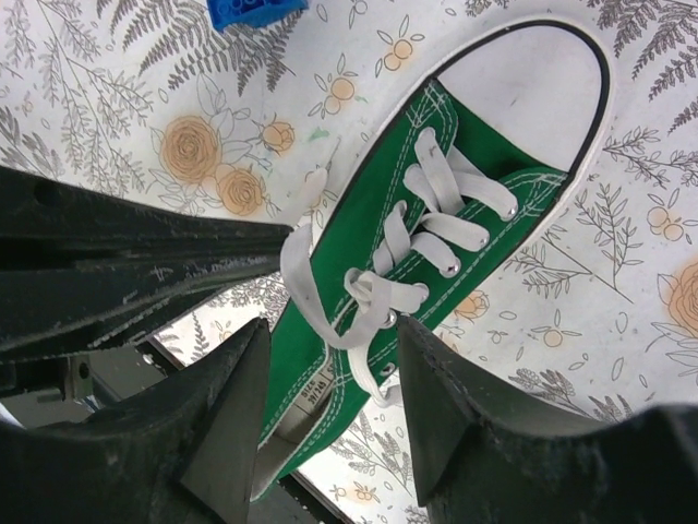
How far away does the surface at (452, 374) sit from the point where this was shot?
(1) 151 millimetres
(2) 59 millimetres
(3) 94 millimetres
(4) 242 millimetres
Answer: (3) 94 millimetres
Of the surface at (694, 349) and the surface at (221, 486), which is a longer way from the camera?
(1) the surface at (221, 486)
(2) the surface at (694, 349)
Answer: (2) the surface at (694, 349)
closest to cam between the surface at (31, 179) and the surface at (663, 382)?
(1) the surface at (663, 382)
(2) the surface at (31, 179)
Answer: (2) the surface at (31, 179)
Say whether the surface at (302, 55) is located less than 500 millimetres from the camera that shot this.
(1) Yes
(2) No
Answer: (1) Yes
Find the distance between the surface at (371, 280) and the camera.
(1) 619 millimetres
(2) 110 millimetres
(3) 196 millimetres
(4) 349 millimetres
Answer: (3) 196 millimetres
How far is the surface at (371, 280) located from the surface at (221, 486)?
(1) 121 millimetres
(2) 246 millimetres
Answer: (1) 121 millimetres
